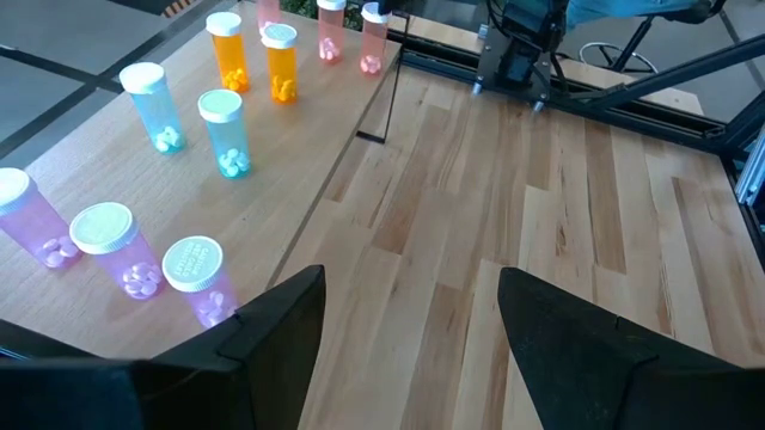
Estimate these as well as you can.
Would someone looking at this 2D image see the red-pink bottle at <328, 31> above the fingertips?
yes
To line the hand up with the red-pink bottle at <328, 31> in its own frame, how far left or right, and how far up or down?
left 6.8 cm, up 9.9 cm
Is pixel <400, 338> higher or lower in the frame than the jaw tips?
lower
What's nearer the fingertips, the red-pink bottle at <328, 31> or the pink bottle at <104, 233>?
closer: the pink bottle
